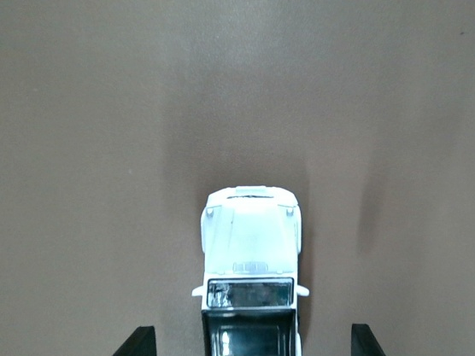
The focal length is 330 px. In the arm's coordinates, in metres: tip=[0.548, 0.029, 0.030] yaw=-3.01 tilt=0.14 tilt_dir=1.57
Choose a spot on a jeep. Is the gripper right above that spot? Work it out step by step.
Jeep: at (249, 290)
Spot straight below the gripper: (255, 332)
Gap right in the image ≈ -0.002 m
Gap up in the image ≈ 0.025 m
Image right, in the arm's axes = (cos(yaw), sin(yaw)) = (cos(-3.01), sin(-3.01)) = (-0.991, -0.131)
Image up, in the arm's axes = (-sin(yaw), cos(yaw)) = (0.131, -0.991)
Move = gap right * image right + gap up * image up = -0.002 * (-0.991, -0.131) + 0.025 * (0.131, -0.991) = (0.005, -0.025) m
New position = tip + move = (0.548, 0.029) + (0.005, -0.025) = (0.553, 0.004) m
Distance to move = sqrt(0.005^2 + (-0.025)^2) = 0.025 m
Lined up (within 0.02 m)? 0.025 >= 0.02, so no
